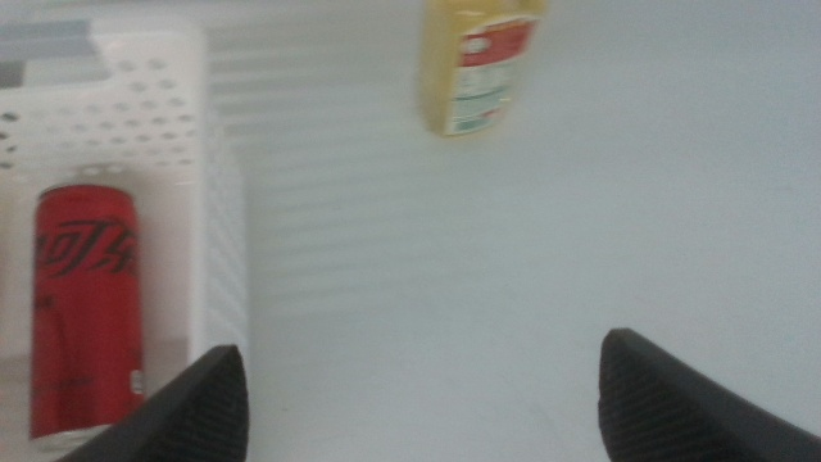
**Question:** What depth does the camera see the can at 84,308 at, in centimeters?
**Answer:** Looks like 30.4 cm.

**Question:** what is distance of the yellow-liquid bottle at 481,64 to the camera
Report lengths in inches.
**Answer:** It's roughly 13.5 in from the lens.

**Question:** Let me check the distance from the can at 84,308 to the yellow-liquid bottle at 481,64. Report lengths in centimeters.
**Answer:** Straight line: 25.6 cm.

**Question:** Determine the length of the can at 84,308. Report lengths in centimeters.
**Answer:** Approximately 13.3 cm.

